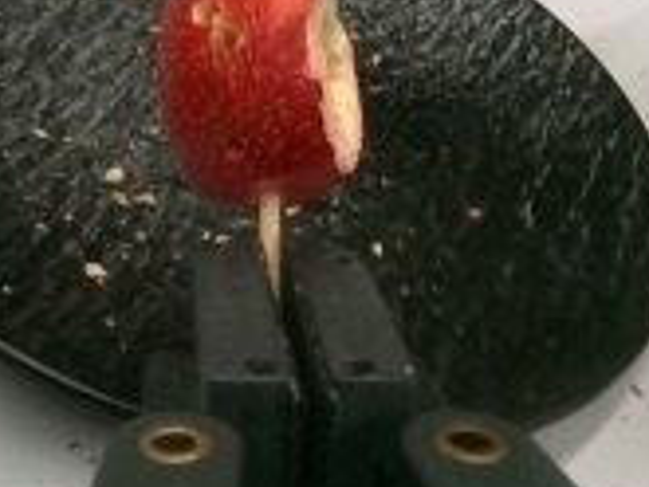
Query: Which lies at a shorter distance from the camera: the light tan wooden skewer located at (269, 233) or the spot at pixel (493, 402)?
Result: The light tan wooden skewer located at (269, 233)
Query: Less than 0.1 meters from the camera: is that where the spot at pixel (446, 182) is?
Result: No
Query: What's the depth to the spot at pixel (206, 143)?
Result: 0.095 meters
Query: how about the spot at pixel (100, 68), is it farther than 0.16 meters from the camera
Result: Yes
Query: Next, the distance between the spot at pixel (485, 60) and the light tan wooden skewer located at (269, 233).
Result: 0.173 meters
Query: what depth is the spot at pixel (352, 119) at
Result: 0.097 meters
